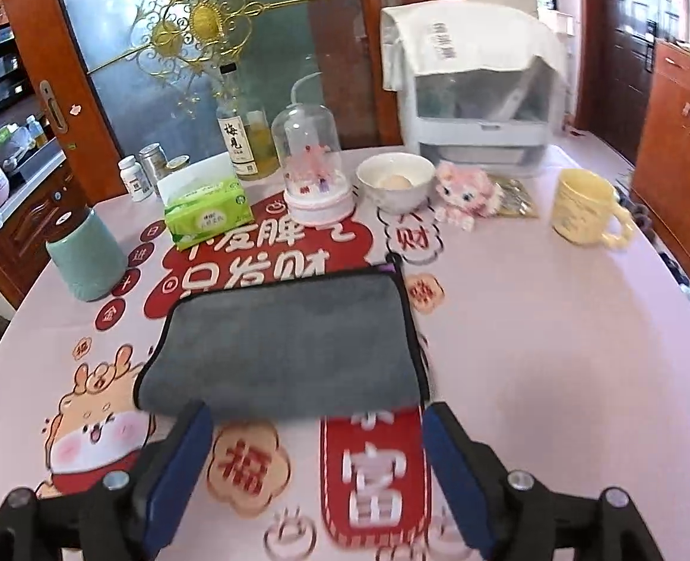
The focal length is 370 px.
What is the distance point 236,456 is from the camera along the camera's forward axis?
297 millimetres

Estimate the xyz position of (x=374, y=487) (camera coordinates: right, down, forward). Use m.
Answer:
(0.028, 0.171, 0.268)

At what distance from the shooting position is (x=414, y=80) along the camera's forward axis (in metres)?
0.472

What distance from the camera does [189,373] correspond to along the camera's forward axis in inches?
13.60

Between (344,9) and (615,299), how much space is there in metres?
0.656

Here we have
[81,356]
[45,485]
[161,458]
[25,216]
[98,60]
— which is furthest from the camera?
[25,216]

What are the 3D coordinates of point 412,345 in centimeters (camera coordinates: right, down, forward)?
(6.6, 6.2, 34.3)

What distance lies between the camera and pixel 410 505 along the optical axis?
9.94 inches

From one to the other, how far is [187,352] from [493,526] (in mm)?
377

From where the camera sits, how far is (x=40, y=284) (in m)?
0.556

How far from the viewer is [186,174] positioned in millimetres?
516

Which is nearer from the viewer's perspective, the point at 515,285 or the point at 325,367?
the point at 325,367

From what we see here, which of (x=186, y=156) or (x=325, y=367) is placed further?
(x=186, y=156)

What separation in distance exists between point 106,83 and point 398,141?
26.29 inches

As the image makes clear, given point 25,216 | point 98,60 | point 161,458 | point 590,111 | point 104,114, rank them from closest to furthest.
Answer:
1. point 161,458
2. point 98,60
3. point 104,114
4. point 25,216
5. point 590,111

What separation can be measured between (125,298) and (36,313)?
9.48 inches

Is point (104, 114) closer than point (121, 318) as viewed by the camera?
No

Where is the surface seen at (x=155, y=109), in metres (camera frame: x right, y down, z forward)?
(-0.412, -0.395, 0.669)

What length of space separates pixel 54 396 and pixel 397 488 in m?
0.452

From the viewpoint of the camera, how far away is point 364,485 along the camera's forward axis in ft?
0.887

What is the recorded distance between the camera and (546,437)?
27.4 centimetres

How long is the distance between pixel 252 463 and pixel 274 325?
155 mm

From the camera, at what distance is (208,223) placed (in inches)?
20.85
